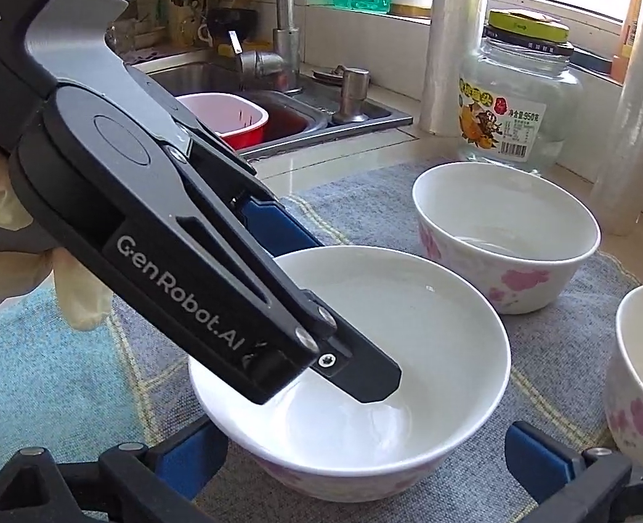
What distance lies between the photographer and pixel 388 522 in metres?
0.151

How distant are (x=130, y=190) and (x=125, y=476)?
0.053 metres

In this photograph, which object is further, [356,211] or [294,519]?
[356,211]

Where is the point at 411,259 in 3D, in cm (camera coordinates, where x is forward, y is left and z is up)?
(19.2, -3.8, 0.1)

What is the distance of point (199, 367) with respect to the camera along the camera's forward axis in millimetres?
148

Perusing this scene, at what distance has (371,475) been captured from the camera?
0.100 meters

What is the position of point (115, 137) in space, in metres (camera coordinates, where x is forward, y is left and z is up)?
(0.096, 0.048, 0.029)

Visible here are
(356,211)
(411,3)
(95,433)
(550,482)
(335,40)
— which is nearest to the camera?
(550,482)

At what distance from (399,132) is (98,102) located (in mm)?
408

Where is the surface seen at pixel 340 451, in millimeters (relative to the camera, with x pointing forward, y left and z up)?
(168, -6, -74)

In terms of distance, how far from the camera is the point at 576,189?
1.277 ft

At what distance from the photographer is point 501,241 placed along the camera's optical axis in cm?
28.5

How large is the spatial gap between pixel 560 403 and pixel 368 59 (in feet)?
1.902

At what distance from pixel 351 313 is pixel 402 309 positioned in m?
0.022

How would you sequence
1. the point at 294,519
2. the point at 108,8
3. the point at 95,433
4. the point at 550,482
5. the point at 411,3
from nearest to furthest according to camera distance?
1. the point at 550,482
2. the point at 108,8
3. the point at 294,519
4. the point at 95,433
5. the point at 411,3

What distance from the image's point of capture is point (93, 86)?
109 millimetres

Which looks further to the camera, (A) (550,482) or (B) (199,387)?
(B) (199,387)

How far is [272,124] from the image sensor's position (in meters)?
0.515

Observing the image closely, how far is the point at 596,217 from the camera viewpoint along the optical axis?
336mm

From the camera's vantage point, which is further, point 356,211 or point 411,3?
point 411,3

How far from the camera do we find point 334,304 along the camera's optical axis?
19.9 cm

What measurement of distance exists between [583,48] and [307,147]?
36.5 cm

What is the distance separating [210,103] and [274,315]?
1.689 feet
